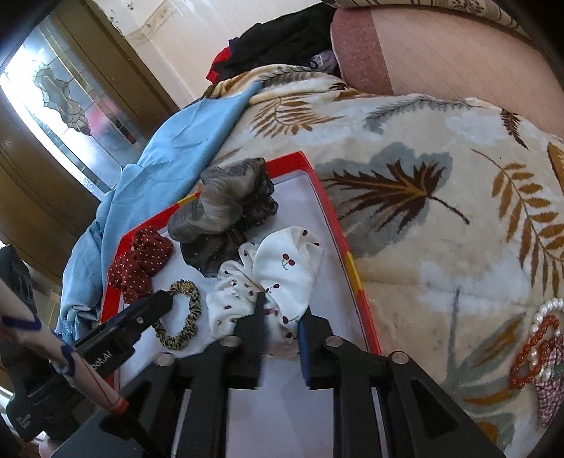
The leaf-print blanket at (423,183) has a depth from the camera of 15 centimetres.
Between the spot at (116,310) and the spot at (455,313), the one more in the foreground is the spot at (455,313).
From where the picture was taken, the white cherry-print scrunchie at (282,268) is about 11 centimetres away.
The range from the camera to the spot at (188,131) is 42 centimetres.
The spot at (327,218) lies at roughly 16 centimetres from the camera.
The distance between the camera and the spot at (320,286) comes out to 14 centimetres.
